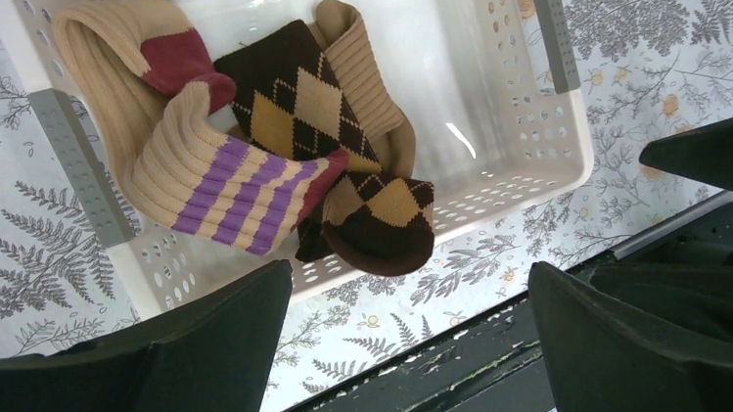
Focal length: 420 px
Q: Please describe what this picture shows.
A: A white plastic basket with patterned knit socks in it sits on a white surface printed with leaves and ferns, with dark gripper parts at the edges of the view.
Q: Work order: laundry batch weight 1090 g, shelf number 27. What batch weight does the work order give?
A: The work order gives a batch weight of 1090 g.
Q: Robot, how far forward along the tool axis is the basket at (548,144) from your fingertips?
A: 165 mm.
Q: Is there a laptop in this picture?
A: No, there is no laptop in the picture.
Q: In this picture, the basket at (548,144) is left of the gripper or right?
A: Right.
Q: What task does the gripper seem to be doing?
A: Handling socks at a basket
